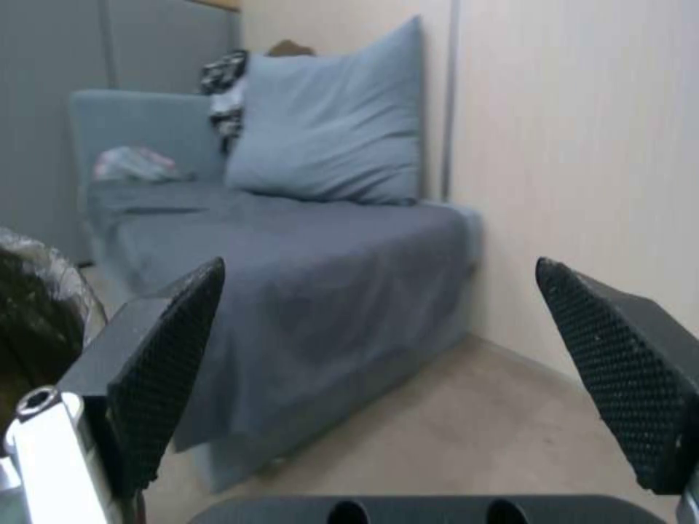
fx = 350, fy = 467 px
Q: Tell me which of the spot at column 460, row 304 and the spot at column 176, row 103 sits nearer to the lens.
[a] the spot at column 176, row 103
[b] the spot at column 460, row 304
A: b
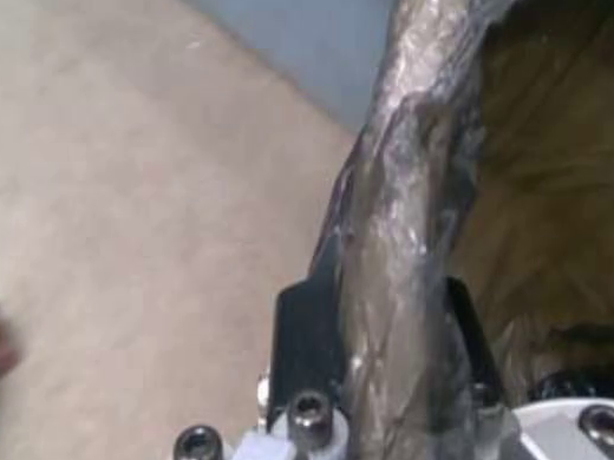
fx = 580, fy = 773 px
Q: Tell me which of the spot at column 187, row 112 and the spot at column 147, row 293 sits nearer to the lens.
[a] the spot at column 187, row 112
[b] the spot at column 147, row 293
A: b
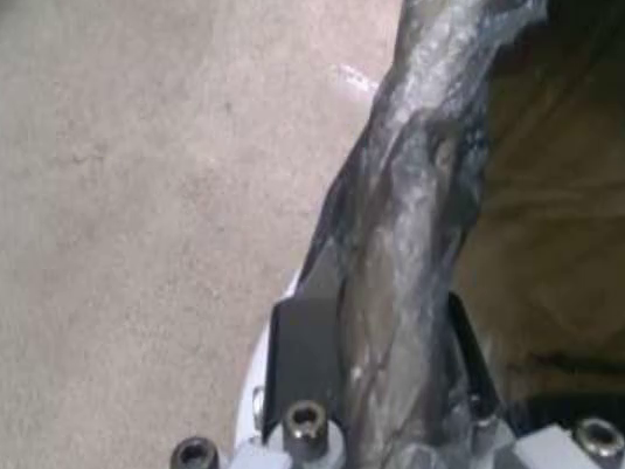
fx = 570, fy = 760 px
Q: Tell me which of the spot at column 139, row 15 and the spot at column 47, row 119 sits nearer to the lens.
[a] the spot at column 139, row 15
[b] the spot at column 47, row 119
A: b
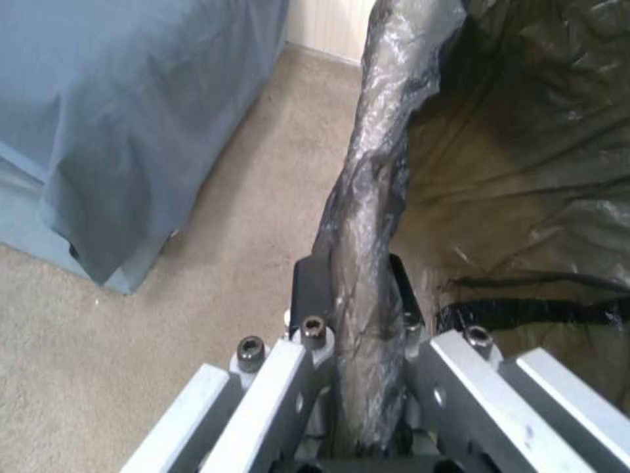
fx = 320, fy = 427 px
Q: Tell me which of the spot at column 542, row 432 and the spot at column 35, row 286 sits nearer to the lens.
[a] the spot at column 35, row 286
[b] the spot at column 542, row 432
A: b
